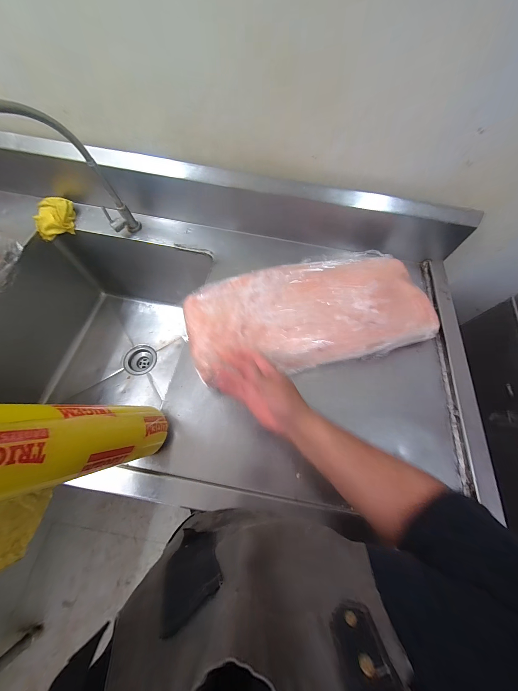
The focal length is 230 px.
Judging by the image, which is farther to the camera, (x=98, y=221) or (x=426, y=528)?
(x=98, y=221)

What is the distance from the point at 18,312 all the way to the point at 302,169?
84.8cm

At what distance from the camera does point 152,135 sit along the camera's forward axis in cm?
56.6

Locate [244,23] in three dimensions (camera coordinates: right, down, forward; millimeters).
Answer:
(-26, -572, 414)

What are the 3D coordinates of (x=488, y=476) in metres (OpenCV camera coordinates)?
(0.417, 0.237, 0.422)

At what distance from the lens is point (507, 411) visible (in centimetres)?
57.4

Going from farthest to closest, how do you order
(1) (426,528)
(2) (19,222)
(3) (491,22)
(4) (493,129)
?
(2) (19,222) > (4) (493,129) > (3) (491,22) > (1) (426,528)

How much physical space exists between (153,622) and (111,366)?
0.78 metres

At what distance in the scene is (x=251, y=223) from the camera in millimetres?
718

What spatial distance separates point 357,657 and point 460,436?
46.5 cm

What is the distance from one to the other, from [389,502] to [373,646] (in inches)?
7.61

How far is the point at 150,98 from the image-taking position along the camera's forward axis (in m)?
0.52

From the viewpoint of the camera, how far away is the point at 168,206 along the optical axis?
68.4cm

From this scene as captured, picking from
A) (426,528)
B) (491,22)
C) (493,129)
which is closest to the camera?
(426,528)

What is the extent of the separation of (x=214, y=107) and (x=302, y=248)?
364mm

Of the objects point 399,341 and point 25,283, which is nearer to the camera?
point 399,341

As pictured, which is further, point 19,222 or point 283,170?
point 19,222

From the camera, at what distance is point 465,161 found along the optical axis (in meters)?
0.49

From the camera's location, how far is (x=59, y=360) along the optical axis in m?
0.79

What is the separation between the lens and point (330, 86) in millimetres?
463

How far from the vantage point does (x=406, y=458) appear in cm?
44.8

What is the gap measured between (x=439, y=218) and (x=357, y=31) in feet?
1.27

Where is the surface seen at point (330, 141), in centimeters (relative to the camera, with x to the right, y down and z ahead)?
(16.1, -45.7, 52.3)
